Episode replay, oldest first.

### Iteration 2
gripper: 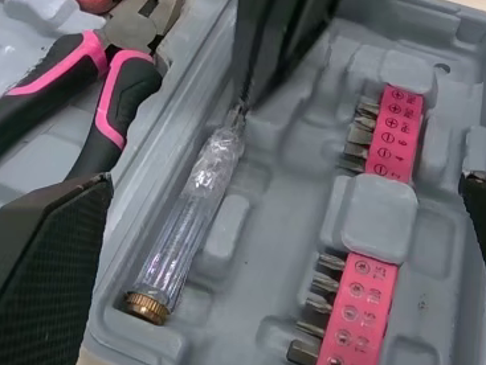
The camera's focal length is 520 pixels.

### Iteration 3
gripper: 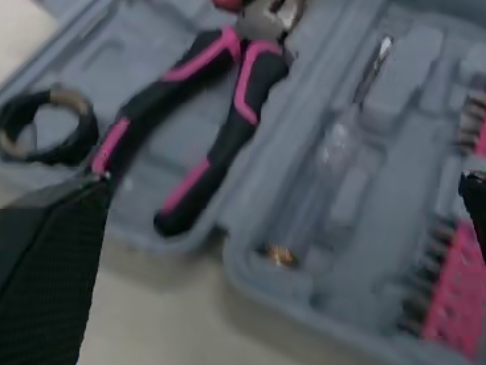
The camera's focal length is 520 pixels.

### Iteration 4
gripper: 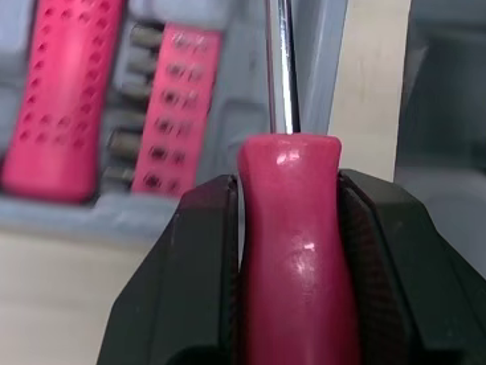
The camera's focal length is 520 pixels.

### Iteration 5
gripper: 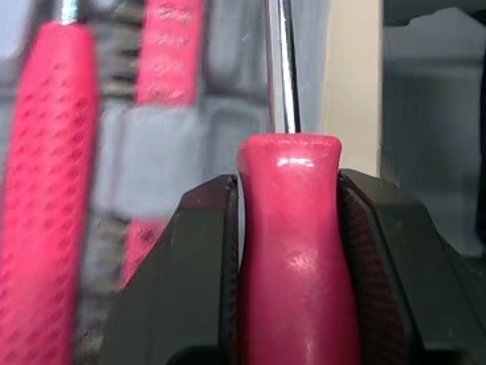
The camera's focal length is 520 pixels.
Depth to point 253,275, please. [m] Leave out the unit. 0.083
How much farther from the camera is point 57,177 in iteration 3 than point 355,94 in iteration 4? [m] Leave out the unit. 0.038
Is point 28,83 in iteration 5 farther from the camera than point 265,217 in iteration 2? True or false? False.
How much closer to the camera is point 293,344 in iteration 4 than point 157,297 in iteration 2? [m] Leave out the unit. 0.083
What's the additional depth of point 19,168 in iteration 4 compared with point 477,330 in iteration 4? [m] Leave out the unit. 0.080
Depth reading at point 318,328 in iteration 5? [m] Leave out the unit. 0.078
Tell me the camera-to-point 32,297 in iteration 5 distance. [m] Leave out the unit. 0.136
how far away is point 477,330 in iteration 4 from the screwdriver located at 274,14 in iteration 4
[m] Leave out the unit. 0.069
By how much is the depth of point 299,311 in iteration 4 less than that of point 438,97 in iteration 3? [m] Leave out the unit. 0.146
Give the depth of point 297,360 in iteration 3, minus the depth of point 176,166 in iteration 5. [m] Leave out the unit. 0.030
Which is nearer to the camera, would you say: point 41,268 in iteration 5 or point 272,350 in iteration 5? point 272,350 in iteration 5
